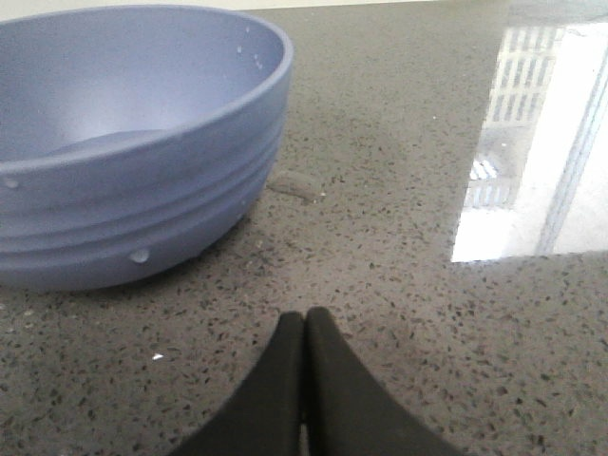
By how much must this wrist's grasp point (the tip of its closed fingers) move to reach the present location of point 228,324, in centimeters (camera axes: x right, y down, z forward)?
(-2.8, 0.5, 4.5)

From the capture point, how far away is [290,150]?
0.853ft

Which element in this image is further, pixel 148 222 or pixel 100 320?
pixel 100 320

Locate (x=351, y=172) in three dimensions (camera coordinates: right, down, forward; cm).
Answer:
(2.3, -2.4, 24.1)

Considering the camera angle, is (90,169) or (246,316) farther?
(246,316)

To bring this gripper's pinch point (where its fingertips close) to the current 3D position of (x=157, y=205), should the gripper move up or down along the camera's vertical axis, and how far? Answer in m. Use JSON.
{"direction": "up", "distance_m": 0.035}

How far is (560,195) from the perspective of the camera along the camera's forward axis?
221 millimetres

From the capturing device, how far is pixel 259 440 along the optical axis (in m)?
0.064

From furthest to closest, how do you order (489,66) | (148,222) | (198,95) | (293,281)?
(489,66) → (198,95) → (293,281) → (148,222)

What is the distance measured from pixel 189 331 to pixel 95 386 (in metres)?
0.032

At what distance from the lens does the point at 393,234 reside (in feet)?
0.656

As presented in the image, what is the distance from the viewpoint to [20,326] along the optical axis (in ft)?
0.534

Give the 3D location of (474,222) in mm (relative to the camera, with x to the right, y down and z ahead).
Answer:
(73, 2, 205)

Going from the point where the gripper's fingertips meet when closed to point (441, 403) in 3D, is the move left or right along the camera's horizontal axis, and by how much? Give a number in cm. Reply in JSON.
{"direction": "right", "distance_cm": 3.9}

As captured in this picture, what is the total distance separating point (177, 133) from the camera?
11.8 cm

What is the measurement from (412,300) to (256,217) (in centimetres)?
8.1

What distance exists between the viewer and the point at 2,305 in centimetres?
17.1

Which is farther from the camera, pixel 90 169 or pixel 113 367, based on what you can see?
pixel 113 367

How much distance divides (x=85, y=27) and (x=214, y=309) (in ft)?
0.521

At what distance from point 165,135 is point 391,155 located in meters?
0.160

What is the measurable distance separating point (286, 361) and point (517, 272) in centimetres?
12.6

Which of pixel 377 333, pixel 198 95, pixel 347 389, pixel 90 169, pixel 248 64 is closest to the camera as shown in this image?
pixel 347 389

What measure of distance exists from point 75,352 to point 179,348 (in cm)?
3.4

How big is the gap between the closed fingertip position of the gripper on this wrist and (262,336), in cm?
4.4

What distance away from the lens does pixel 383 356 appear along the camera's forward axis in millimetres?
151

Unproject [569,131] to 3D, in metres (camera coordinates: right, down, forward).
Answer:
(0.152, -0.050, 0.272)

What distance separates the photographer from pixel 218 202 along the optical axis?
14.9cm
